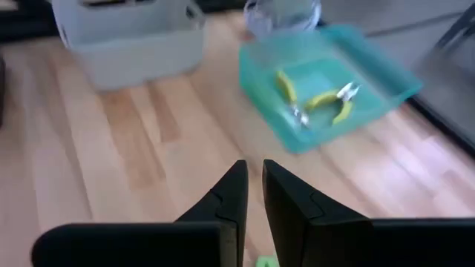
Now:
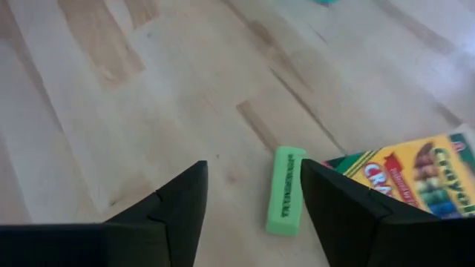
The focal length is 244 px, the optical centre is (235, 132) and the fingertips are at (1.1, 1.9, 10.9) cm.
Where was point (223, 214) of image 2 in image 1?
out of view
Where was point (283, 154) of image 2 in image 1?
[262, 264]
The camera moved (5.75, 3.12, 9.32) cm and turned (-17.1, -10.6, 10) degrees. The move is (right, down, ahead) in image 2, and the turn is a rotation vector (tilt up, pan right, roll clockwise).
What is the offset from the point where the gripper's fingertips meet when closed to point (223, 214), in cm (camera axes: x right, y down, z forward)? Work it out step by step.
Match in image 1: out of view, so can't triangulate
Depth ≈ 17.1 cm
Right of the camera = (x - centre x) × depth / focal length = (223 - 235) × 17.1 / 244 = -0.8 cm
Down from the camera = (y - centre y) × depth / focal length = (214 - 132) × 17.1 / 244 = 5.7 cm
From the fingertips = (right, down, depth) - fingertips = (-0.8, 5.7, 17.1) - (1.1, 1.9, 10.9) = (-1.9, 3.8, 6.2) cm
Between the fingers? no
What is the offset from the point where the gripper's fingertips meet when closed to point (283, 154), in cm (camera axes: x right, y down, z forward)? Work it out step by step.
Match in image 1: (262, 264)
Lens distortion: small
With the camera's turn undone = (262, 264) rotated by (17.1, 10.6, -10) degrees = (319, 175)
Shift in x = 319 - 283 = 36 px
Pixels from centre = 319 - 235 = 84 px
Depth = (focal length × move right - pixels from centre × move ahead) / shift = (244 × 5.75 - 84 × 9.32) / 36 = (1403 - 782.88) / 36 = 620.12 / 36 = 17.2 cm
Right of the camera = (x - centre x) × depth / focal length = (283 - 235) × 17.2 / 244 = 3.4 cm
Down from the camera = (y - centre y) × depth / focal length = (154 - 132) × 17.2 / 244 = 1.6 cm
From the fingertips = (right, down, depth) - fingertips = (3.4, 1.6, 17.2) - (1.1, 1.9, 10.9) = (2.3, -0.3, 6.3) cm
Between the fingers? no
